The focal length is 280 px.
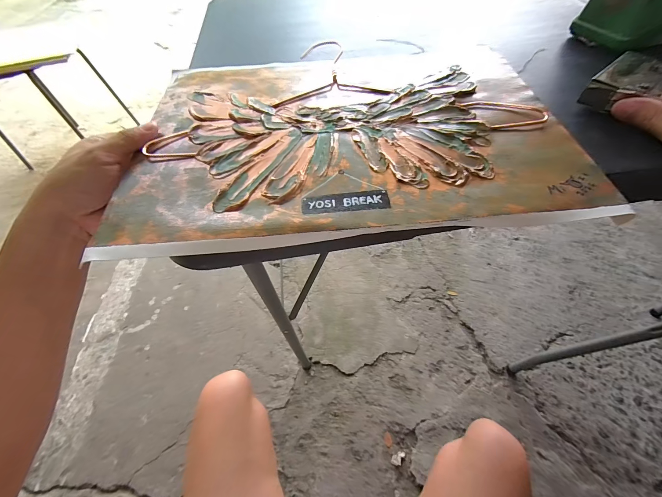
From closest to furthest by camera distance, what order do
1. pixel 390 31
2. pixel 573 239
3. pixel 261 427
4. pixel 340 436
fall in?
pixel 390 31
pixel 261 427
pixel 340 436
pixel 573 239

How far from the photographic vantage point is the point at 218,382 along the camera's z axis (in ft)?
1.68

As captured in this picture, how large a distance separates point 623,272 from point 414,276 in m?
0.71

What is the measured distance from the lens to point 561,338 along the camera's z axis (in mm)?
857

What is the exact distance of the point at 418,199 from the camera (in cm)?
21.5

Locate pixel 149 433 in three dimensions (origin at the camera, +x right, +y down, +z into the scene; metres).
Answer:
(-0.493, 0.500, 0.765)

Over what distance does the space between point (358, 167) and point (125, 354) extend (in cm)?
101.3

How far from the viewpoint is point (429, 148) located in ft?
0.80

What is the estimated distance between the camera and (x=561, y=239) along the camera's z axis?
1.05 meters

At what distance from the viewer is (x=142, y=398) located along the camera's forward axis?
0.81m

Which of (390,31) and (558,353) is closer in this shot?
(390,31)

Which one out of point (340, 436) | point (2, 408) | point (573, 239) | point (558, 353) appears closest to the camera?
point (2, 408)

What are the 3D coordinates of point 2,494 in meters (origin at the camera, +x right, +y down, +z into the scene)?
(-0.280, 0.209, 0.241)

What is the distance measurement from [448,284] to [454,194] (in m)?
0.85

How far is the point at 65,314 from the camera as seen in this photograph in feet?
0.88

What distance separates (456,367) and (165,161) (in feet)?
2.90

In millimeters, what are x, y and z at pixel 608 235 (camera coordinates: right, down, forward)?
(1040, -50, 1058)

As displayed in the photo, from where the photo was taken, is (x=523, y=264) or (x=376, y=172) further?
(x=523, y=264)

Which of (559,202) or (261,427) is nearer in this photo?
(559,202)

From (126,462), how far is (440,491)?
0.78 metres

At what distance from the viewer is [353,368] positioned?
840 mm

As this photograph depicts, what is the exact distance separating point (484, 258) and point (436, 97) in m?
0.90

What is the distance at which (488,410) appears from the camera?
2.494 ft
